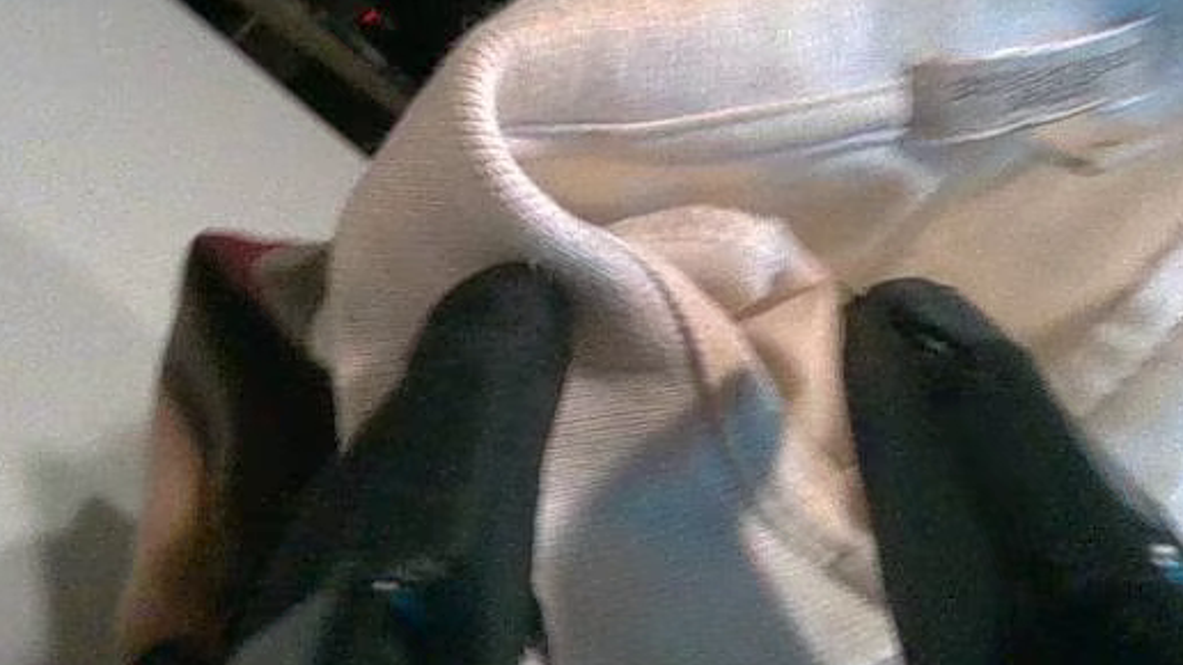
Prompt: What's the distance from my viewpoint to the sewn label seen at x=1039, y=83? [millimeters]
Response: 129 mm

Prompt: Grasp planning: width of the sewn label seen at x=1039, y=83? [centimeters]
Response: 1.1 cm

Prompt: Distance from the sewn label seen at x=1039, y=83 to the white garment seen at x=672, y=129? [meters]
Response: 0.057 m

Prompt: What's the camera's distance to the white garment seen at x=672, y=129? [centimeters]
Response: 11.0 cm

